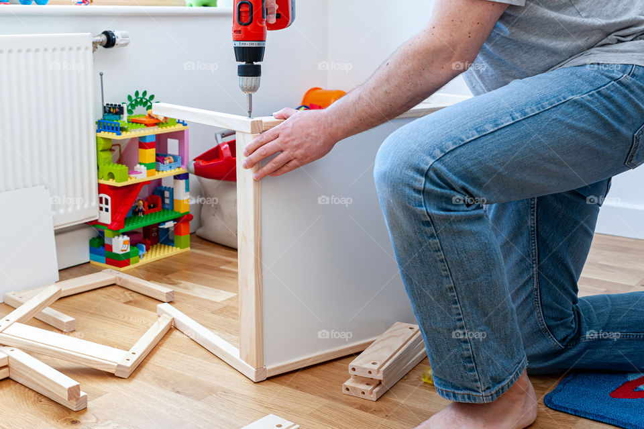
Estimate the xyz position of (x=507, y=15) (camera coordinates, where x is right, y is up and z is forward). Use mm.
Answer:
(255, 273, 900)

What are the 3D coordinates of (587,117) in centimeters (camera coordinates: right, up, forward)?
(35, 13, 86)

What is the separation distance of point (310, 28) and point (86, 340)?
68.1 inches

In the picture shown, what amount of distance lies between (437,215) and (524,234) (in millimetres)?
381

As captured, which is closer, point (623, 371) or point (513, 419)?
point (513, 419)

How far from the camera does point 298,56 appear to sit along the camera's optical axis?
8.63 feet

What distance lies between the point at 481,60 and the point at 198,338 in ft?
2.63

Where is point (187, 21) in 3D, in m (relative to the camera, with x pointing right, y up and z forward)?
(-0.43, 0.62, 2.10)

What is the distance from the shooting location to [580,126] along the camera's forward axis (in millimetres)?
862

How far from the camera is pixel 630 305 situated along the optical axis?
1.23m

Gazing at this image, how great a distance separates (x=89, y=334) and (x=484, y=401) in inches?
35.3

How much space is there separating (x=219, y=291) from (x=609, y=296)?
939mm

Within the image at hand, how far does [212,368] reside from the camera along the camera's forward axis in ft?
4.19

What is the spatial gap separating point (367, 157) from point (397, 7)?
4.68ft

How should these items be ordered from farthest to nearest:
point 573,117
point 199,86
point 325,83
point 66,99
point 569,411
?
point 325,83, point 199,86, point 66,99, point 569,411, point 573,117

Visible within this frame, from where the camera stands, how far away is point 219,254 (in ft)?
6.72

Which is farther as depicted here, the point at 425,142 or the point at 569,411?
the point at 569,411

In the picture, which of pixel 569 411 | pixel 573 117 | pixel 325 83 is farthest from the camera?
pixel 325 83

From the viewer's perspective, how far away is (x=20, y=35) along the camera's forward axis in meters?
1.63

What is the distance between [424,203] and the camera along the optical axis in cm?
87

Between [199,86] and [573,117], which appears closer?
[573,117]

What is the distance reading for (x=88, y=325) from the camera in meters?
1.48

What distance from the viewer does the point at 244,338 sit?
1.23 meters
